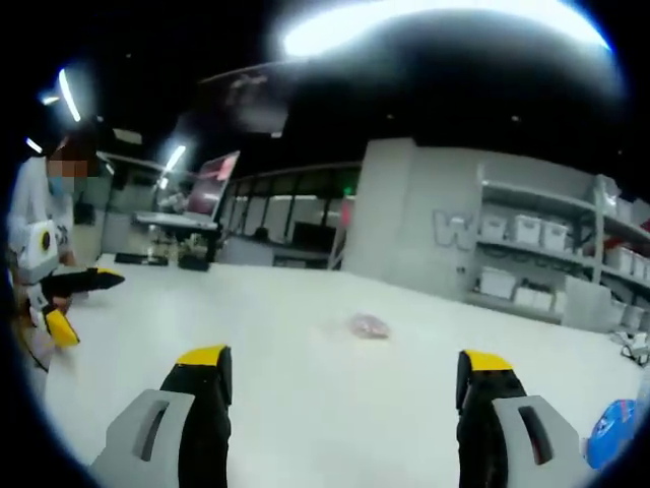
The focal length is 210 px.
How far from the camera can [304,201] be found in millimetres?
4141

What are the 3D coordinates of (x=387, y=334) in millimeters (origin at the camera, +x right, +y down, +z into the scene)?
(89, 148, 366)

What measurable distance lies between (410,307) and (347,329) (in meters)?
0.37

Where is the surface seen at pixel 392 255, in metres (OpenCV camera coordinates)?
(0.703, 0.032, 2.738)

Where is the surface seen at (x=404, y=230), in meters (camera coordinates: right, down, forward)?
(0.897, -0.309, 2.810)

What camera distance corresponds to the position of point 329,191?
3877 mm

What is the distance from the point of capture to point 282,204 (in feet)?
14.40

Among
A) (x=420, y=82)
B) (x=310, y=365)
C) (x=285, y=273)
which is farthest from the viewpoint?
(x=420, y=82)

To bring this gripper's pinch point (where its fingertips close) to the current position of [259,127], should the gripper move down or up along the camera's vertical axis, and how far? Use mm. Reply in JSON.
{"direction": "up", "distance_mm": 450}

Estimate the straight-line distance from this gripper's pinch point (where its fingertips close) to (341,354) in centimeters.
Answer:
17.8

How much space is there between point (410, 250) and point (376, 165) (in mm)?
1357

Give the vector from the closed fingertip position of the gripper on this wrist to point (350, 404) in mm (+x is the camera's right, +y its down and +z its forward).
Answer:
(1, 92, 46)

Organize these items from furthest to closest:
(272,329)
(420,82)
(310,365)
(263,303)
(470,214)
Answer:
(470,214) → (420,82) → (263,303) → (272,329) → (310,365)

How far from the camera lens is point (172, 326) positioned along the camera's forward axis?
0.689 ft

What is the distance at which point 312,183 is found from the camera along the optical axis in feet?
13.43

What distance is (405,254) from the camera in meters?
2.77

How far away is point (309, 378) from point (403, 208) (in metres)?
2.79

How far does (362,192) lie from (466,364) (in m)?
3.14

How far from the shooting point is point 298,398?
169 mm

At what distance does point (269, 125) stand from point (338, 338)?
615mm

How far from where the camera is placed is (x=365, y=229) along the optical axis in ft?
9.77

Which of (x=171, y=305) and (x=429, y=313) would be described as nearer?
(x=171, y=305)

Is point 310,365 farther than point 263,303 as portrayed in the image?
No

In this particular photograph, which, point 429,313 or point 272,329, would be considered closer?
point 272,329

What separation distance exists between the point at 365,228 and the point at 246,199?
3476mm

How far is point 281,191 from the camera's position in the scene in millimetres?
4442

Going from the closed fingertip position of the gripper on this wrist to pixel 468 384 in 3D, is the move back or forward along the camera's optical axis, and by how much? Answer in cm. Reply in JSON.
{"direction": "back", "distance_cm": 5.7}
